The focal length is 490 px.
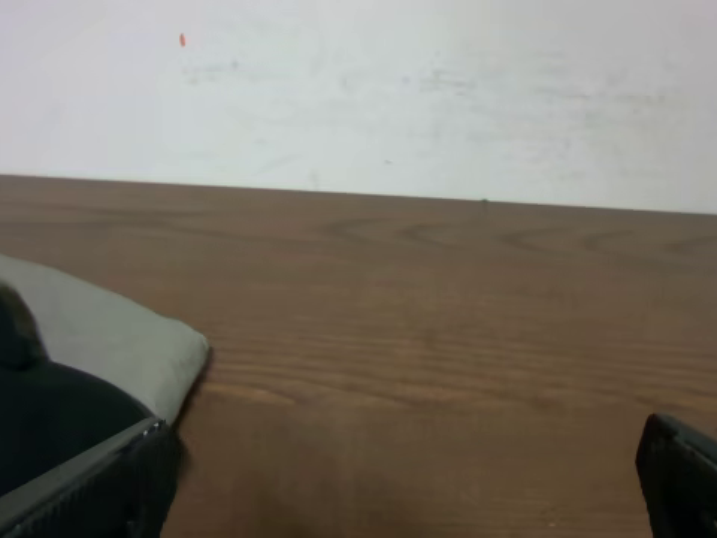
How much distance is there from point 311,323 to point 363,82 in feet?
0.981

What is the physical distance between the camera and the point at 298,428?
0.996ft

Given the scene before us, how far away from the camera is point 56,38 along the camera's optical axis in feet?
1.763

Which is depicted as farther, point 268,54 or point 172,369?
point 268,54

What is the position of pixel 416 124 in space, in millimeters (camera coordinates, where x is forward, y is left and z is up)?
(568, -69, 170)

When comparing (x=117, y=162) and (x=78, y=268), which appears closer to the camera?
(x=78, y=268)

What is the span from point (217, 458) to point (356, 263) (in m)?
0.234

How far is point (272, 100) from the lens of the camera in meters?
0.560

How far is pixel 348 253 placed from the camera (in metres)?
0.489

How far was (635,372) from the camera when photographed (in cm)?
35.3

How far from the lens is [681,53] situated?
517mm

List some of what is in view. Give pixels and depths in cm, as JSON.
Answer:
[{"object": "white wall", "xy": [438, 90], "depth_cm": 54.7}]

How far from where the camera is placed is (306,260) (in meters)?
0.474

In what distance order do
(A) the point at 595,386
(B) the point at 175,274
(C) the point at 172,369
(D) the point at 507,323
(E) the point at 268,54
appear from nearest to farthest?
(C) the point at 172,369, (A) the point at 595,386, (D) the point at 507,323, (B) the point at 175,274, (E) the point at 268,54

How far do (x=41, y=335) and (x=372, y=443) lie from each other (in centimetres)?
20.4

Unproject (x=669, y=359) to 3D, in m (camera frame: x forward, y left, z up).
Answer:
(0.368, -0.250, -0.073)

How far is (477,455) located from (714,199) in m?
0.550

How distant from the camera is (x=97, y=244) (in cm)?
48.4
